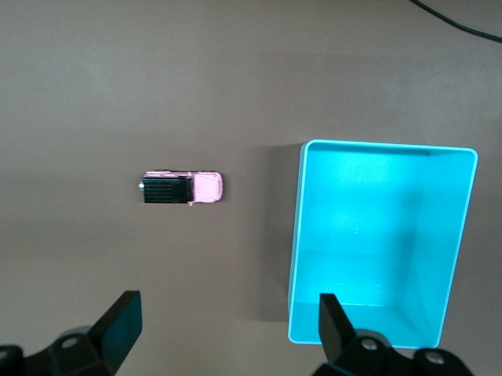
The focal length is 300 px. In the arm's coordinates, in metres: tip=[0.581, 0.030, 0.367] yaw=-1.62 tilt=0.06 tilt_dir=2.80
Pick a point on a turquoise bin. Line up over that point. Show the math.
Turquoise bin: at (382, 207)
Spot straight below the gripper: (248, 188)
Error right in the picture ~ 0.225 m
Error up in the picture ~ -0.034 m
Picture right, in the arm's axes = (cos(yaw), sin(yaw)) = (cos(-1.62), sin(-1.62)) = (-0.049, -0.999)
Picture up, in the arm's axes = (-sin(yaw), cos(yaw)) = (0.999, -0.049)
Move = error right * picture right + error up * picture up = 0.225 * (-0.049, -0.999) + (-0.034) * (0.999, -0.049) = (-0.045, -0.223) m
New position = tip + move = (0.581, 0.030) + (-0.045, -0.223) = (0.536, -0.193) m
Distance to move = sqrt((-0.045)**2 + (-0.223)**2) = 0.227 m
Already lined up (within 0.02 m)? 0.227 >= 0.02, so no
